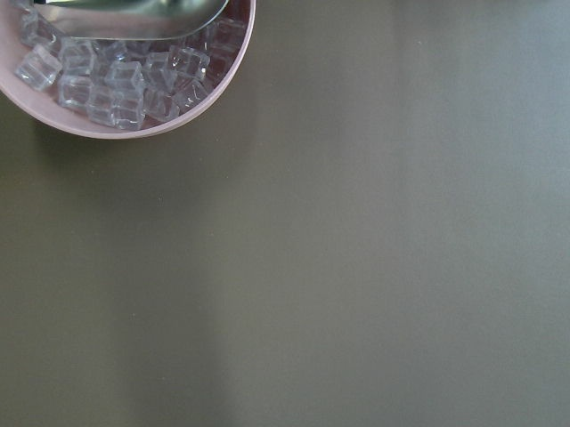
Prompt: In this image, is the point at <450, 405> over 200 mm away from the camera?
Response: Yes

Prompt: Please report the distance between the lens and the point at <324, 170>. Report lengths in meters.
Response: That's 0.38 m.

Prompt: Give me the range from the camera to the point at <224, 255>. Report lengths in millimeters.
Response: About 377 mm from the camera.

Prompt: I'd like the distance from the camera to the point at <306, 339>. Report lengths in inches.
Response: Approximately 15 in.

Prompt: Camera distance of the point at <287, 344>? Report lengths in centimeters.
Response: 38 cm.

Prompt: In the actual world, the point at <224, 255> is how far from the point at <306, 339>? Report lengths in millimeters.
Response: Around 108 mm, point to point.

